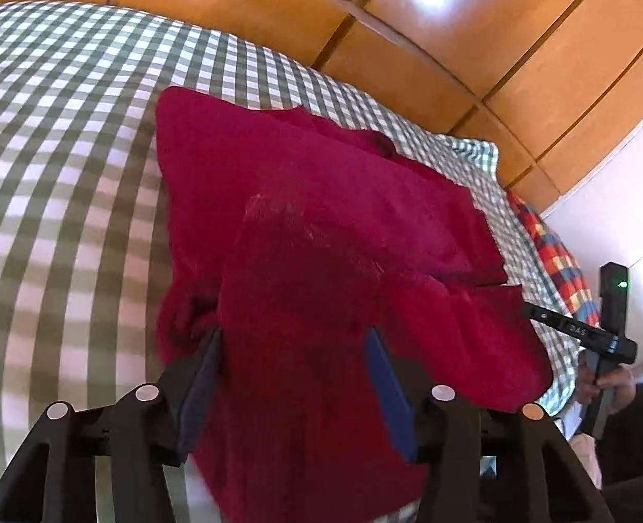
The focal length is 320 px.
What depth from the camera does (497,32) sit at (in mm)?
522

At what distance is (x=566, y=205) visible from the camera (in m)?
1.160

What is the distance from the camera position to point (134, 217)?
0.173 metres

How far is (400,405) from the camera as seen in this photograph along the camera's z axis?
0.079 metres

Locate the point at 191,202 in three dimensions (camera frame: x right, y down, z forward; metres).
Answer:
(-0.078, -0.035, 0.179)

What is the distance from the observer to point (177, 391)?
72 millimetres

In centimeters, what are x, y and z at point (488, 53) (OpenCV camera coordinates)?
(41.7, -49.5, 57.5)

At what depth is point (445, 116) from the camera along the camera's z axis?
74.2 centimetres

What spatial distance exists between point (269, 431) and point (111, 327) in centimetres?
9.3

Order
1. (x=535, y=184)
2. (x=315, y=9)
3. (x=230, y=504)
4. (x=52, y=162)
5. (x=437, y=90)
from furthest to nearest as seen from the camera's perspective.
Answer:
(x=535, y=184)
(x=437, y=90)
(x=315, y=9)
(x=52, y=162)
(x=230, y=504)

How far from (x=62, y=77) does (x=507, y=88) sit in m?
0.947

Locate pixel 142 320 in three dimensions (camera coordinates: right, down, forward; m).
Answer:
(-0.092, 0.031, 0.145)

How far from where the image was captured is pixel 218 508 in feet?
0.366

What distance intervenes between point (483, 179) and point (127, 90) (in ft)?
2.780

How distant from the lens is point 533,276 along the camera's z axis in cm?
63.5

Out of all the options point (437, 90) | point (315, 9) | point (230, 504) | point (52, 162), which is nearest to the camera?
point (230, 504)

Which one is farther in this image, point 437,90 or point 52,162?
point 437,90

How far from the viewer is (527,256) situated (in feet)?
2.250

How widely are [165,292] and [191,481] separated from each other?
0.102 m

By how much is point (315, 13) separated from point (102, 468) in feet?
2.222

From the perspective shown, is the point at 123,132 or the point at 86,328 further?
the point at 123,132

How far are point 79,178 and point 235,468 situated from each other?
0.633 ft

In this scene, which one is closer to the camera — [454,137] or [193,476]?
[193,476]
